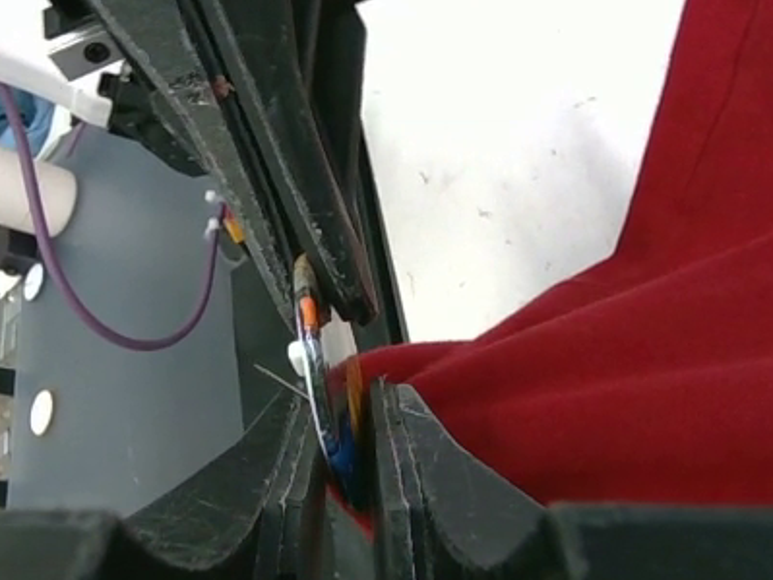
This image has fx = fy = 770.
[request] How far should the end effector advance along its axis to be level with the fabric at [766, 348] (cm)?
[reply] 6.9 centimeters from the fingertips.
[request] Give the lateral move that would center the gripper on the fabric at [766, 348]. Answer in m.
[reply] Roughly 0.148 meters to the right.
